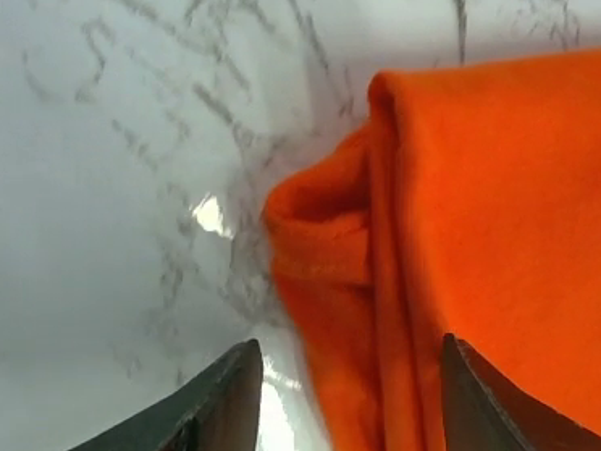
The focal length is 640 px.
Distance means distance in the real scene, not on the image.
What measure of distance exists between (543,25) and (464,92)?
0.054m

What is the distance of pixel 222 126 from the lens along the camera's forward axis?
14.5 cm

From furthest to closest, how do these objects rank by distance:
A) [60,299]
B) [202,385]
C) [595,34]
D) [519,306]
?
[595,34] > [519,306] > [60,299] > [202,385]

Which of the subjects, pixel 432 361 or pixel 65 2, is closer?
pixel 65 2

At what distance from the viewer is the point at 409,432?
154mm

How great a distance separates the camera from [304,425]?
0.166 m

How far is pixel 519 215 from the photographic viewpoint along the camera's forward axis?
0.520ft

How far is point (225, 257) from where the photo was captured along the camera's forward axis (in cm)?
15.0

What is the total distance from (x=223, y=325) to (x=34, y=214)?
0.158 feet

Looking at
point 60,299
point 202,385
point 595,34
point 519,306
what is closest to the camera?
point 202,385

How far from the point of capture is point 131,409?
146mm

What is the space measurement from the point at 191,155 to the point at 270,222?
0.89 inches

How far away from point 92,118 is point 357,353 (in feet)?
0.267

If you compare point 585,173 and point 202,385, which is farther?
point 585,173

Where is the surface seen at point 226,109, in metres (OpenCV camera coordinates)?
(-0.016, -0.026, 0.145)

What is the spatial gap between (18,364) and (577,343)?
141 millimetres

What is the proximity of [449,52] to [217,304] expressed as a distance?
8.9 centimetres

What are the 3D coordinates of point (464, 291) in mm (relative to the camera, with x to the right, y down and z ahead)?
(41, 16, 154)

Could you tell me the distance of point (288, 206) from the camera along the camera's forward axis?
14.7 centimetres

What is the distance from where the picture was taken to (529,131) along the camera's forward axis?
0.505ft

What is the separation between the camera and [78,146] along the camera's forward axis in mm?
134

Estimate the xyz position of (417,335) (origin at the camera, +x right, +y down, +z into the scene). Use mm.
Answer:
(28, 26, 149)

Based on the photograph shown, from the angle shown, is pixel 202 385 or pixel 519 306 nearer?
pixel 202 385
